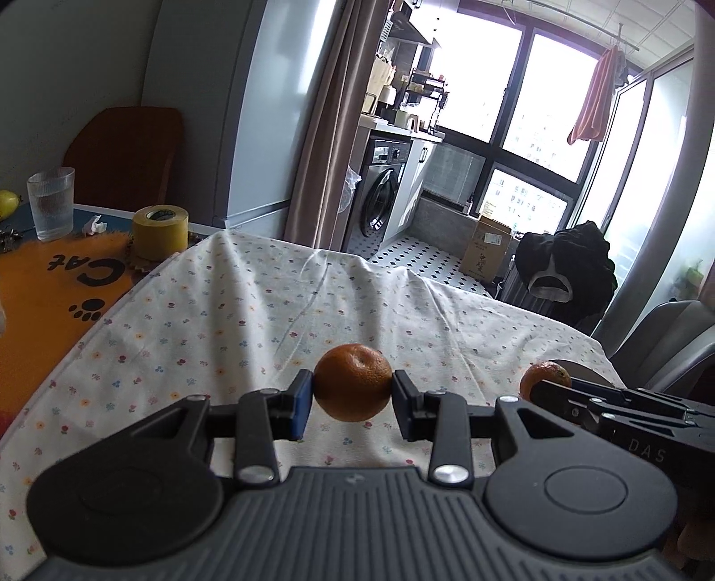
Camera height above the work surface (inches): 8.5
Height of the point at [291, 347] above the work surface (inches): 0.0
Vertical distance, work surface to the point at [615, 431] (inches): 5.4
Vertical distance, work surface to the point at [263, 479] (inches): 6.0
